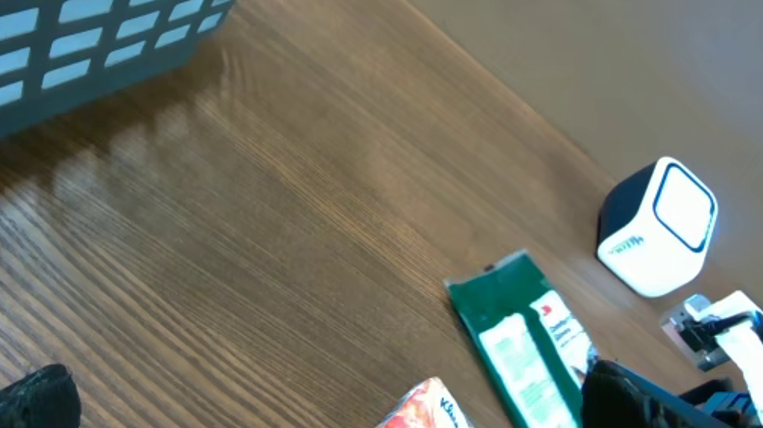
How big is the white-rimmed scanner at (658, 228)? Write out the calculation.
Physical span ≈ 11.9 cm
Edges: (616, 186), (700, 270)
Span in the image = √((700 - 616)² + (270 - 186)²) = 119 px
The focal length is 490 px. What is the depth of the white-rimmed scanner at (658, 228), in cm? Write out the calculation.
Depth = focal length × physical span / span in the image = 490 × 11.9 / 119 = 49.0 cm
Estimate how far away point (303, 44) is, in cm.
44.7
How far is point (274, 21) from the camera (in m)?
0.445
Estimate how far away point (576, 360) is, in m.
0.384
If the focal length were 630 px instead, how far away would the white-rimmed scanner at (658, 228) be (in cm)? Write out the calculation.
Depth = focal length × physical span / span in the image = 630 × 11.9 / 119 = 63.0 cm
